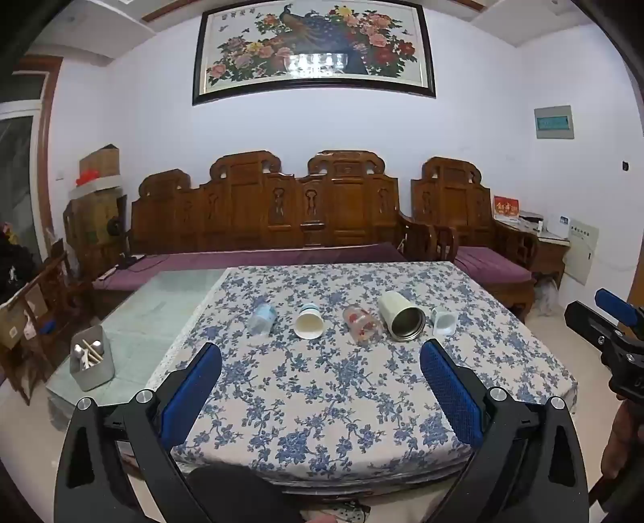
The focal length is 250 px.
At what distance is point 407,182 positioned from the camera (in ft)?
5.29

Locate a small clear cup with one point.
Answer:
(444, 321)

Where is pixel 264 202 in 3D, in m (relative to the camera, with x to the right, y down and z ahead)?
(-0.389, -0.483, 1.598)

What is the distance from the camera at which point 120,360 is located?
45.3 cm

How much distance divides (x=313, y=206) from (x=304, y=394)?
4.469 feet

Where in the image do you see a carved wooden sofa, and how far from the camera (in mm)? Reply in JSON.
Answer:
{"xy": [266, 217], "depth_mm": 1615}

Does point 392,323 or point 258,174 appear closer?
point 392,323

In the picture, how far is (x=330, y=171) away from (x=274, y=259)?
0.70 metres

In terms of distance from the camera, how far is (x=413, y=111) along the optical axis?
1.42 m

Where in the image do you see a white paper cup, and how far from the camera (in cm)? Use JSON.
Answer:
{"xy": [309, 321], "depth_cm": 56.7}

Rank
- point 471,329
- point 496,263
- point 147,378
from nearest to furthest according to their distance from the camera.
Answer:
point 147,378
point 471,329
point 496,263

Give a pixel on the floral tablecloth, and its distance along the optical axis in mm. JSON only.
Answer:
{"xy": [322, 402], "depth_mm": 400}

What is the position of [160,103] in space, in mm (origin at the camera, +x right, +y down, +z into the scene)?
(-1312, -1386, 1326)

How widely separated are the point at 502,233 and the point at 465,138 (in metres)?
0.77

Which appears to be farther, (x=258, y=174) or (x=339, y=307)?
(x=258, y=174)

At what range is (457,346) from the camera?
1.678 ft

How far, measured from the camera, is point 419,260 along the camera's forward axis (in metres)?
1.21

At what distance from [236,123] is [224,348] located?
1.60 m

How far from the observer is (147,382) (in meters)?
0.40

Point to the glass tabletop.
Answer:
[161,306]

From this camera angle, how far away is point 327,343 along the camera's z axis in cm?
55.8

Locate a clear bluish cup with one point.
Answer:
(262, 319)

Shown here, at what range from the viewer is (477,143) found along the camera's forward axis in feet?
4.79
